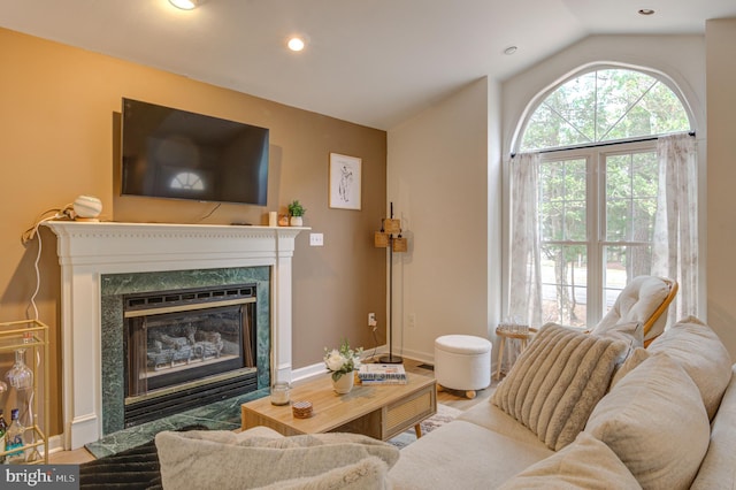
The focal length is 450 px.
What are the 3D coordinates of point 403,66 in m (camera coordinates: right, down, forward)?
(0.28, -1.44, 3.60)

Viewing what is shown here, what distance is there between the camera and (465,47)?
3.47m

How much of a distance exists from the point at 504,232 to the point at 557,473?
140 inches

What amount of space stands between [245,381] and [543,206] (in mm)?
2997

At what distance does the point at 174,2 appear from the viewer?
2.52 meters

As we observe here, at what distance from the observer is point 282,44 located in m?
3.07

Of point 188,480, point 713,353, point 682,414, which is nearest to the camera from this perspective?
point 188,480

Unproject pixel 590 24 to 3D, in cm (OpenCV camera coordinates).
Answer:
(174, -173, 349)

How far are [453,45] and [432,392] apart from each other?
2.54m

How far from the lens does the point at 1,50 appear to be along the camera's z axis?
2.49 meters

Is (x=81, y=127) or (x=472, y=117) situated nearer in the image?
(x=81, y=127)

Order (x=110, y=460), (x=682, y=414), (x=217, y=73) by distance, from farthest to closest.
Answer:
(x=217, y=73)
(x=110, y=460)
(x=682, y=414)

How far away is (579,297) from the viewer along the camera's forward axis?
391 centimetres

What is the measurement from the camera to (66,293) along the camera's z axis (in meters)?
2.63

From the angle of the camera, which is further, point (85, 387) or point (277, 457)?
point (85, 387)

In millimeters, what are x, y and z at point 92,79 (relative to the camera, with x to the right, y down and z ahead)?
(-1728, -1036, 2797)

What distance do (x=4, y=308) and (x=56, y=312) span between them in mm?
251

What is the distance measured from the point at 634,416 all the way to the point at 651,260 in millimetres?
3013

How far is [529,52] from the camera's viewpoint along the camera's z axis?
375cm

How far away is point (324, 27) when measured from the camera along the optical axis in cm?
297

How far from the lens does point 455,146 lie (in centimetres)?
426

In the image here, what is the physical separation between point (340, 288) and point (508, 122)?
2249mm

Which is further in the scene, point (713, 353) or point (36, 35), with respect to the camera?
point (36, 35)
